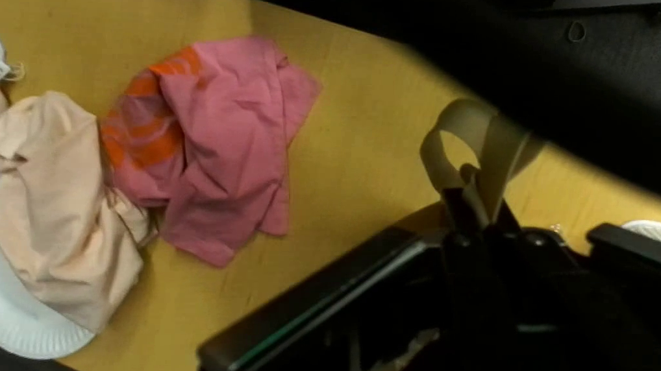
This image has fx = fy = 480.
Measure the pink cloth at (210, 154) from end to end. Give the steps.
Real size ≈ 19.3 cm
Endpoints: (154, 206), (302, 71)
Size in pixels = √((302 − 154)² + (206 − 71)²) = 200 px
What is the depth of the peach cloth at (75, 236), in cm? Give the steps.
Real size ≈ 22.2 cm
Endpoints: (7, 110), (115, 309)
Size in pixels = √((115 − 7)² + (309 − 110)²) = 226 px
Depth = focal length × real size ÷ size in pixels = 480 × 22.2 ÷ 226 = 47.2 cm
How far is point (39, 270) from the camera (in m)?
0.442
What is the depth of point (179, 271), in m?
0.510
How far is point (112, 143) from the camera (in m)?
0.448
